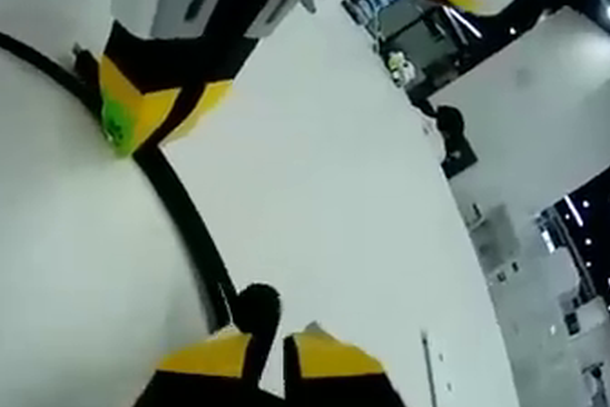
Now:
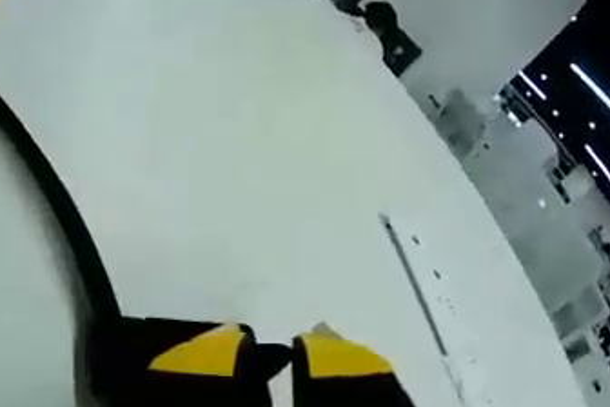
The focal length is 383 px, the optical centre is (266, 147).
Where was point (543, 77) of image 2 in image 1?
[585, 204]
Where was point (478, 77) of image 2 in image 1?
[524, 194]
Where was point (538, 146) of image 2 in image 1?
[563, 274]
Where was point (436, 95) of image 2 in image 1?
[480, 204]
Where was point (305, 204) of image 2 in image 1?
[377, 319]
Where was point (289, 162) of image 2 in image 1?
[372, 283]
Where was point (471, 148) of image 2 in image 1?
[499, 263]
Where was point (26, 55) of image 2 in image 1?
[219, 173]
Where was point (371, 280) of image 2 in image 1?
[406, 383]
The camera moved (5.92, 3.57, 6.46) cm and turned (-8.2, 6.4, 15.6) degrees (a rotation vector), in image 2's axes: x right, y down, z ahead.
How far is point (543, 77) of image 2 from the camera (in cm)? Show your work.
In image 1: (585, 204)
Lens distortion: too large to triangulate
Depth by eye ≈ 415.6 cm
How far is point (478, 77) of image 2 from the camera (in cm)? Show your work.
In image 1: (524, 194)
Lens distortion: too large to triangulate
Depth by eye ≈ 255.2 cm
